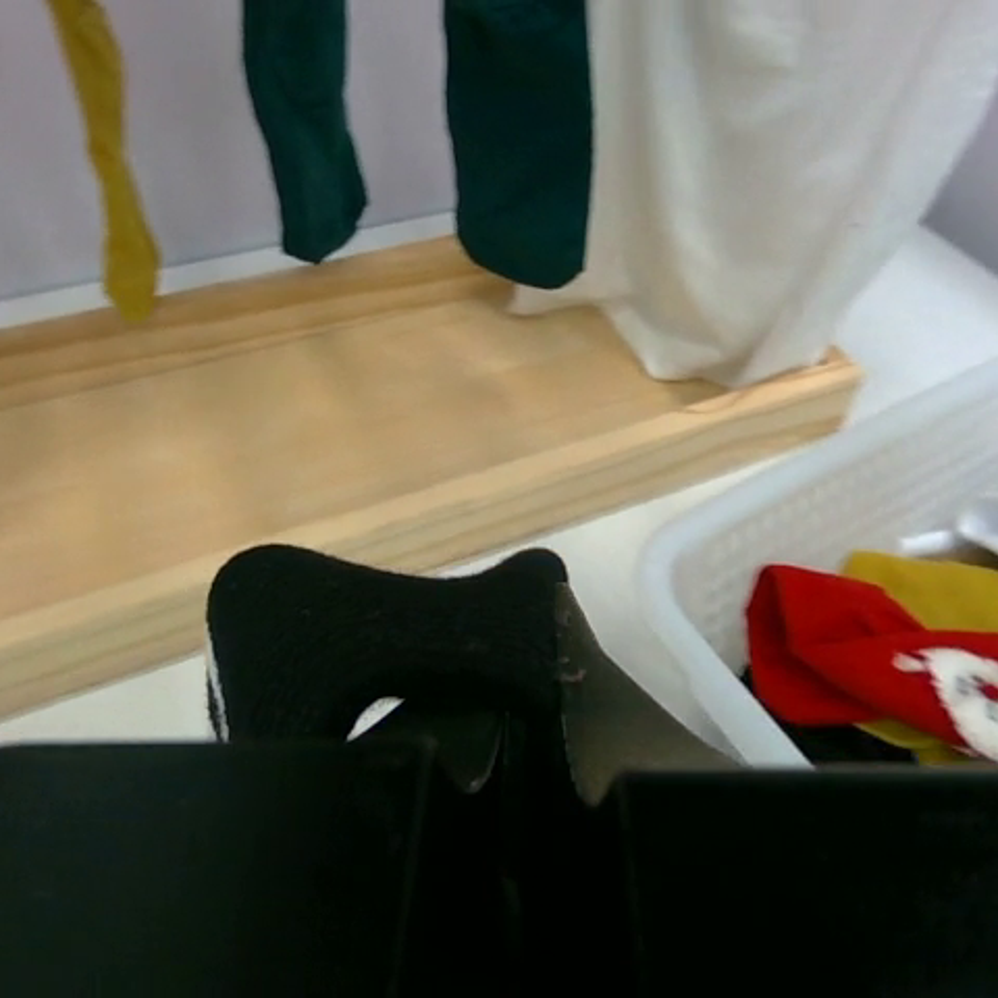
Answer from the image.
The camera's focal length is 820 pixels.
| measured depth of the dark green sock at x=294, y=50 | 426 millimetres |
